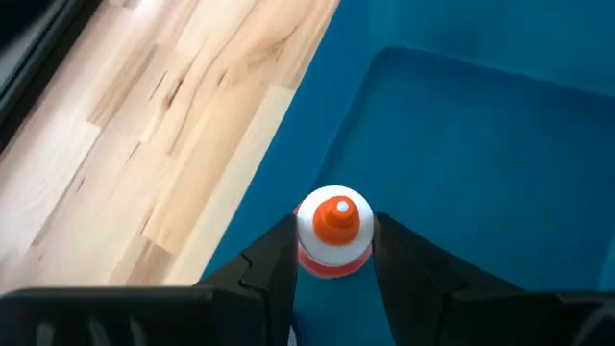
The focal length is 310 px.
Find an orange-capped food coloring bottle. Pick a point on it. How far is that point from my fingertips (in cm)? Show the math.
Where the fingertips would meet: pixel (338, 230), depth ≈ 11.0 cm
Orange-capped food coloring bottle: pixel (333, 212), depth ≈ 9.6 cm
Ahead = object depth - fingertip depth = 9.6 - 11.0 = -1.4 cm
Right of the fingertips ≈ -0.3 cm
Down from the fingertips ≈ -0.8 cm
Total distance = sqrt(ahead^2 + right^2 + down^2) = sqrt((-1.4)^2 + (-0.3)^2 + (-0.8)^2) = 1.6 cm
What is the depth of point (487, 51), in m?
0.197
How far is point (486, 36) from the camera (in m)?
0.187
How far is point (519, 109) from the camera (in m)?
0.194
